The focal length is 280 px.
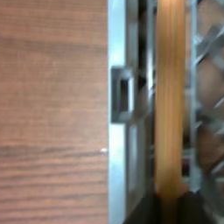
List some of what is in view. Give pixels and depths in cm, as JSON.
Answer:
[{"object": "chopsticks", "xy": [171, 68], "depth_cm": 8.0}]

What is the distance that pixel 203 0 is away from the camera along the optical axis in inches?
8.87

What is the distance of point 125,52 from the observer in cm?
14.9

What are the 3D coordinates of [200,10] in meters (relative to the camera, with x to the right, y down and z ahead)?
(0.074, -0.086, 0.227)

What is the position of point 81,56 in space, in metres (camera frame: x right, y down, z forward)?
(-0.025, -0.049, 0.256)

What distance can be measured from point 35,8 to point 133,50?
0.135 metres

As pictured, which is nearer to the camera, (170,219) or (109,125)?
(170,219)

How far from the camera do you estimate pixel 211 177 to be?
0.229 metres

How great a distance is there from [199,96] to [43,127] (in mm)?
140

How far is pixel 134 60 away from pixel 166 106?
0.091 metres

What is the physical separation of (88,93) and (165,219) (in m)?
0.181

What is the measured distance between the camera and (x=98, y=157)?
0.259 meters

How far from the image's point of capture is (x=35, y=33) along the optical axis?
26.4 centimetres

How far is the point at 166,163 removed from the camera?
0.085 metres

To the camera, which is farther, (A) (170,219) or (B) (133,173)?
(B) (133,173)

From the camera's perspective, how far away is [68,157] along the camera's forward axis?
26.5 centimetres

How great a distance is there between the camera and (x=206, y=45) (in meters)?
0.227

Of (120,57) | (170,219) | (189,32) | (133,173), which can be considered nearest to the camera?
(170,219)
